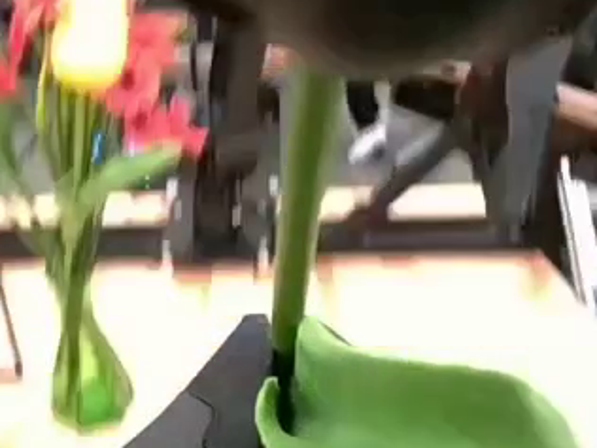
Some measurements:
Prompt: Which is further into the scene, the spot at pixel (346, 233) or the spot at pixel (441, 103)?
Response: the spot at pixel (346, 233)

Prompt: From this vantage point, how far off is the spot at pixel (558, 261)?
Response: about 689 mm

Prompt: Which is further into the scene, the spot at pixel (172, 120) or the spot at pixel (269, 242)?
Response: the spot at pixel (269, 242)

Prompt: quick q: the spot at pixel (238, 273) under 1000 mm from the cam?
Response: yep

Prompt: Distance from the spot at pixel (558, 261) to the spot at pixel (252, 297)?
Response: about 333 mm

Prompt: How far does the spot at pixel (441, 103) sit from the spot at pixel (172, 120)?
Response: about 155 mm

